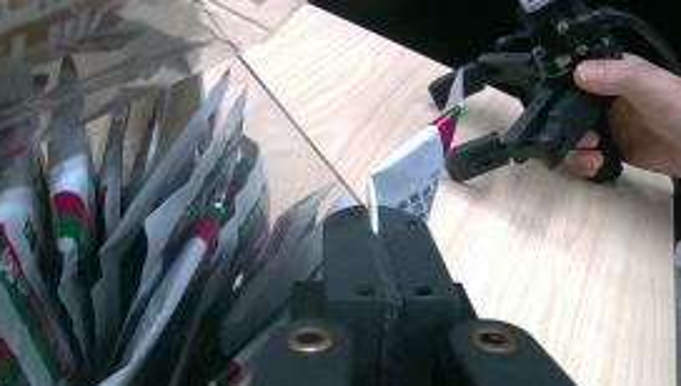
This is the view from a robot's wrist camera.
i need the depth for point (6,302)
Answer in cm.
10.4 cm
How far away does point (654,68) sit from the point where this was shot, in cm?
34.1 cm
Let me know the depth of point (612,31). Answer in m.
0.354 m
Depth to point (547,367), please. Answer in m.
0.066 m
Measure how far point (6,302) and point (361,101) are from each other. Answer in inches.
13.6 in
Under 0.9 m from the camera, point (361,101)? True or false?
true
